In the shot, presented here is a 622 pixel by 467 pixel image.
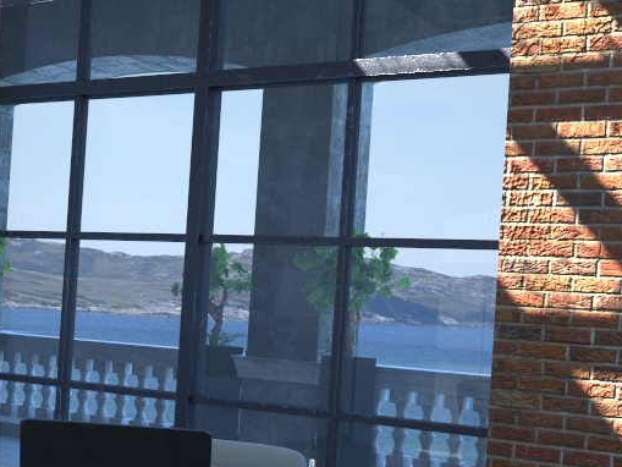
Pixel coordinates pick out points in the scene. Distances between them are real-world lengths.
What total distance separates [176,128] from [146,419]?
1.56m

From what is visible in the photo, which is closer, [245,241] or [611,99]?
[611,99]

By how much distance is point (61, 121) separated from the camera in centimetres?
619

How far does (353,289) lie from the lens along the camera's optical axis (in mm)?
5184

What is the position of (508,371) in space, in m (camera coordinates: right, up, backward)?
(0.78, -0.54, -4.28)

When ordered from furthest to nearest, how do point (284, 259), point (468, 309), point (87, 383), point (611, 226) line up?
point (87, 383) → point (284, 259) → point (468, 309) → point (611, 226)

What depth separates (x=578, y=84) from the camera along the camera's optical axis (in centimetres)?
426

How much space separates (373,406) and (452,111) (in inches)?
55.6

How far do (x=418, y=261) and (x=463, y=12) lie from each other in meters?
1.15

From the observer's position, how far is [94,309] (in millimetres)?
5951

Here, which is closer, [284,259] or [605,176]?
[605,176]

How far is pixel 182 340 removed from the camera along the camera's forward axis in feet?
18.2

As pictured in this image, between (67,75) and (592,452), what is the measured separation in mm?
3664

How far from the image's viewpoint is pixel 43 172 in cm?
622

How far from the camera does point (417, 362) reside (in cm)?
499

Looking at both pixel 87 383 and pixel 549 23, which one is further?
pixel 87 383

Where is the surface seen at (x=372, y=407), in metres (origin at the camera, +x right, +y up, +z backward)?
(0.29, -0.82, -5.08)

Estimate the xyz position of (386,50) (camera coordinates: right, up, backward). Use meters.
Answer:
(0.36, 0.86, -5.22)

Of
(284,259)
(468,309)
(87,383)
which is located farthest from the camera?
(87,383)

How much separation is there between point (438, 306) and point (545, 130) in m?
1.04

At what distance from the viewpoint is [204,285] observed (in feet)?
18.4

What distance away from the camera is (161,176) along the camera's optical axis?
5804 millimetres

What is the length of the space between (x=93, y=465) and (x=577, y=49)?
2846 millimetres
